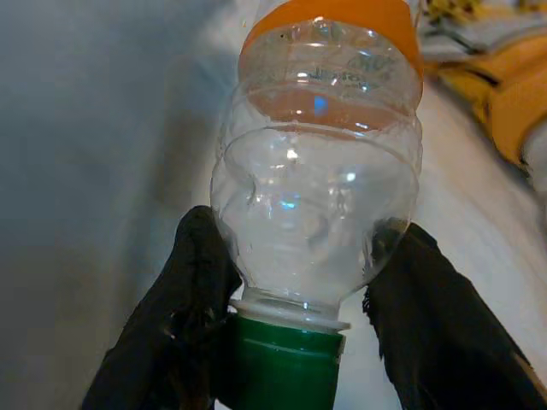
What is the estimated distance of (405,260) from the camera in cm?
7.2

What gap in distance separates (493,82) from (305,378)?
0.258 m

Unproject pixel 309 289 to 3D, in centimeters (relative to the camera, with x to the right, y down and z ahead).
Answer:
(0.8, 1.8, 7.1)

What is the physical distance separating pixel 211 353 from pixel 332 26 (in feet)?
0.251

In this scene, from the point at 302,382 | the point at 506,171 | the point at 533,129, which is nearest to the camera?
the point at 302,382

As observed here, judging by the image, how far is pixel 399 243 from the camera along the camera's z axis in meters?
0.077

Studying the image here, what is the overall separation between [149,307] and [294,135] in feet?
0.150

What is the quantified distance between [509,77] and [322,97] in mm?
219

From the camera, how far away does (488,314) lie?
6.3 cm

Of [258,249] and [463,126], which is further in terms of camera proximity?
[463,126]

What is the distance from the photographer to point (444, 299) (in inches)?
2.50

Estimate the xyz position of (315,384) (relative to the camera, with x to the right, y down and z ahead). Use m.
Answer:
(0.008, 0.034, 0.066)

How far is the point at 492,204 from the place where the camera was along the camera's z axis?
238 mm

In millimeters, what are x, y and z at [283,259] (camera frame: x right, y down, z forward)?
(2, 12, 73)

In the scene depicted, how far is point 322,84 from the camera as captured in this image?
0.079m

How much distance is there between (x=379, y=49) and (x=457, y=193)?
19.5 centimetres

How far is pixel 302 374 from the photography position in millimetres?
65

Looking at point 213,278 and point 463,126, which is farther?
point 463,126

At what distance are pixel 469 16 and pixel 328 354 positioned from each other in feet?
1.037

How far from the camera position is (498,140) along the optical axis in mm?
236

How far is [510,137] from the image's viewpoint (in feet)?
0.743

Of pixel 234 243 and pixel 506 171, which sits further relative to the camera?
pixel 506 171

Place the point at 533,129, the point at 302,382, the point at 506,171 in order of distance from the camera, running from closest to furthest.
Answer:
the point at 302,382
the point at 533,129
the point at 506,171
